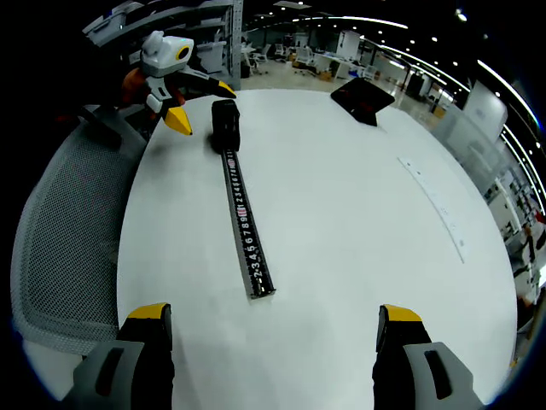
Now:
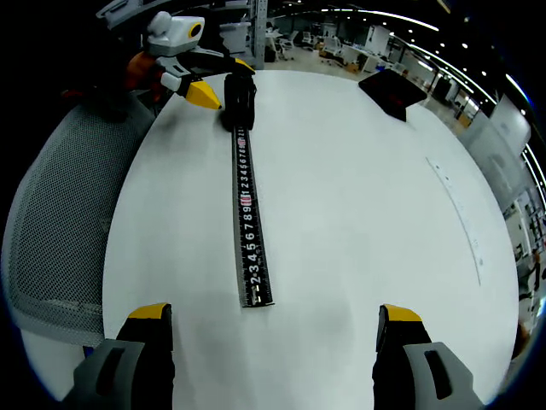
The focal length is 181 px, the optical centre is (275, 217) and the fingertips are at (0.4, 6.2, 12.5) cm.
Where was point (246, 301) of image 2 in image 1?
[252, 291]
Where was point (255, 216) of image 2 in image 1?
[251, 224]
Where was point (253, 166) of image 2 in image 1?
[244, 183]
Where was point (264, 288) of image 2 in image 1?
[266, 280]
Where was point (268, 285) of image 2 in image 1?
[269, 277]
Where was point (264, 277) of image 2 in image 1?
[264, 271]
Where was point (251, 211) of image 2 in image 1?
[247, 220]
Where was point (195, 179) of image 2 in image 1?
[194, 199]
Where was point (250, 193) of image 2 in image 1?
[244, 206]
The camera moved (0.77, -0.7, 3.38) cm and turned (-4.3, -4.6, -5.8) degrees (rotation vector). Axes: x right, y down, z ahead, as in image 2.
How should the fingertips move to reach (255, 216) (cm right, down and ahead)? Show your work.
Same point in image 1: (251, 224)
Lens distortion: too large to triangulate
Depth ≈ 16.9 cm
Right of the camera = (x - centre x) * depth / focal length = (255 - 275) * 16.9 / 181 = -1.9 cm
Down from the camera = (y - centre y) * depth / focal length = (216 - 217) * 16.9 / 181 = -0.1 cm
From the fingertips = (right, down, depth) - fingertips = (-1.9, -0.1, 16.9) - (0.4, 6.2, 12.5) = (-2.3, -6.3, 4.4) cm
Between the fingers? no
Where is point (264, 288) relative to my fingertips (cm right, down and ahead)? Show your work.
Same point in image 1: (266, 280)
Lens distortion: small
Corrected for the turn = (266, 280) rotated by (4.3, 4.6, 5.8) degrees = (275, 265)
Disparity in y = 265 - 288 = -23 px
Pixels from centre = 265 - 217 = 48 px
Depth = (focal length * move down - pixels from centre * move ahead) / disparity = (181 * (-0.7) - 48 * 3.38) / (-23) = (-126.7 - 162.24) / (-23) = -288.94 / (-23) = 12.6 cm
Right of the camera ≈ -0.8 cm
Down from the camera ≈ 5.3 cm
From the fingertips = (right, down, depth) - fingertips = (-0.8, 5.3, 12.6) - (0.4, 6.2, 12.5) = (-1.2, -0.9, 0.1) cm
Between the fingers? yes
